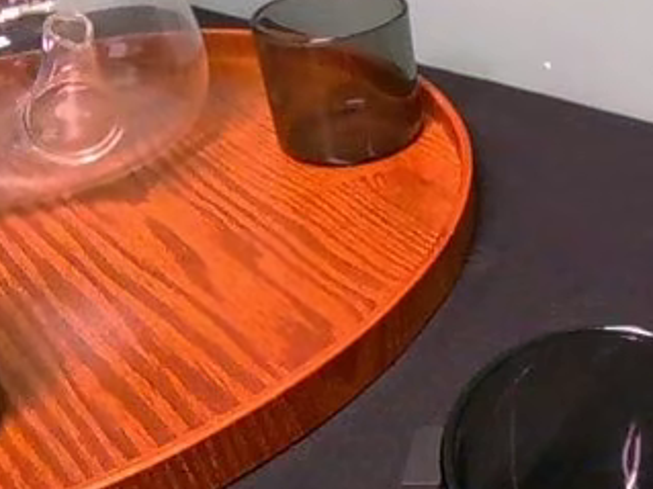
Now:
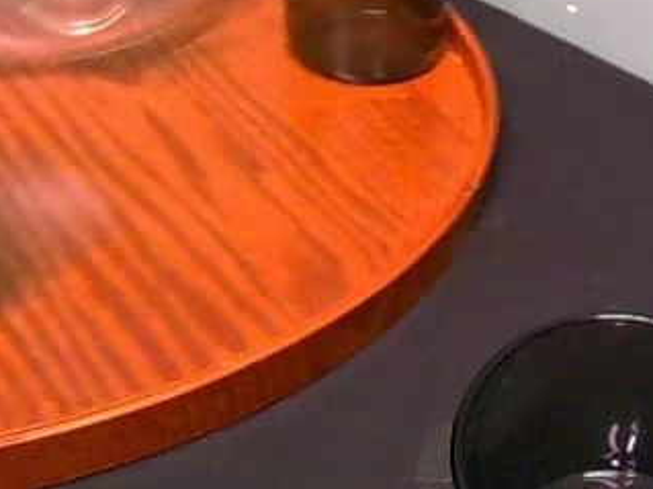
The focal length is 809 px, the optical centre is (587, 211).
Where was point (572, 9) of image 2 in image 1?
[547, 66]
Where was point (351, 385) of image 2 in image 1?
[344, 432]
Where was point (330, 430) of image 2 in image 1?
[324, 476]
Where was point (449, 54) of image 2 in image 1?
[430, 124]
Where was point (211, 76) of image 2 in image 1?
[210, 183]
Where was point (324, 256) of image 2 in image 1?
[315, 321]
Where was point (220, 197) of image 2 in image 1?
[218, 285]
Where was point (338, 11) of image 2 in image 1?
[320, 104]
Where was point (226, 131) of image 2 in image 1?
[224, 228]
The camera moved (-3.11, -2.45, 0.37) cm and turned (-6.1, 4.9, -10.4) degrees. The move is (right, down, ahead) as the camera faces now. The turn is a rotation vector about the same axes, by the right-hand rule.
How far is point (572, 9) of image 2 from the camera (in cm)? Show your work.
Same point in image 1: (547, 66)
Lens distortion: small
Without the rotation = (547, 66) rotated by (6.1, -4.9, 10.4) degrees = (511, -37)
Parallax in x = 511 - 572 = -61 px
Pixels from centre = 511 - 587 = -76 px
Depth = (focal length * move right - pixels from centre * move ahead) / parallax = (809 * (-3.11) - (-76) * 0.37) / (-61) = (-2515.99 - (-28.12)) / (-61) = -2487.87 / (-61) = 40.8 cm
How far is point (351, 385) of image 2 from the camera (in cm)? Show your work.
Same point in image 1: (344, 432)
Lens distortion: small
Without the rotation = (344, 432) rotated by (6.1, -4.9, 10.4) degrees = (244, 294)
Parallax in x = 244 - 351 = -107 px
Pixels from centre = 244 - 587 = -343 px
Depth = (focal length * move right - pixels from centre * move ahead) / parallax = (809 * (-3.11) - (-343) * 0.37) / (-107) = (-2515.99 - (-126.91)) / (-107) = -2389.08 / (-107) = 22.3 cm
